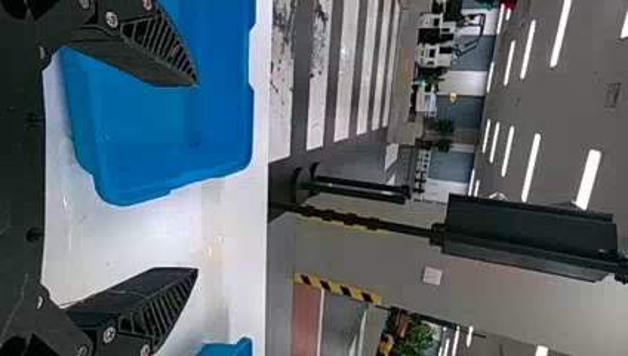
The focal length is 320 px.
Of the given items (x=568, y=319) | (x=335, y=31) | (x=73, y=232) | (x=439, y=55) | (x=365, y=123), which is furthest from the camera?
(x=439, y=55)

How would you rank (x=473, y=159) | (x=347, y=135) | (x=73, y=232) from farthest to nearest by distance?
(x=473, y=159)
(x=347, y=135)
(x=73, y=232)

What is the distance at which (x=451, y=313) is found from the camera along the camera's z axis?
2.441m

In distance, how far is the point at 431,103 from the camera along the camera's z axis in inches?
366.70

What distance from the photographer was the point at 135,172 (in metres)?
0.339

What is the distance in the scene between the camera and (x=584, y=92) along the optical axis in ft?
13.191

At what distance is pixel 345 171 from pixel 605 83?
3.062m

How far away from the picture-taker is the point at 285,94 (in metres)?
2.311

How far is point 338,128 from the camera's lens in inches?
140.36

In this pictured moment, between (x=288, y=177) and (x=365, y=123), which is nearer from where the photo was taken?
(x=288, y=177)

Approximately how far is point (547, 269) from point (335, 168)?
2.350 metres

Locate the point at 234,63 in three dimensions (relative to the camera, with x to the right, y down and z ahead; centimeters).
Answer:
(-11.2, -16.0, 45.0)

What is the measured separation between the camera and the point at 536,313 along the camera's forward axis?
7.234 feet

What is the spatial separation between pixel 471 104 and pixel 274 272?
10223 millimetres

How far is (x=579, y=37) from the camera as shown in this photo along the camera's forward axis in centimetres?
444.1

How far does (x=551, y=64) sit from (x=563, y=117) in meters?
1.344

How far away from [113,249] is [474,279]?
8.190 feet

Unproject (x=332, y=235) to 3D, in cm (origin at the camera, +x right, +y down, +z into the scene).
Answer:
(15.3, 49.3, 271.6)

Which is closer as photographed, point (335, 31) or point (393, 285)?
point (393, 285)

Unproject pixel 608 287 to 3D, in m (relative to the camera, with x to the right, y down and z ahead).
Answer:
(1.847, 0.694, 2.001)

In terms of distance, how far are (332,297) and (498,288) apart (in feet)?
7.889

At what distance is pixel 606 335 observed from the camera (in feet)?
6.780

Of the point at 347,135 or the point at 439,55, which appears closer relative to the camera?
the point at 347,135
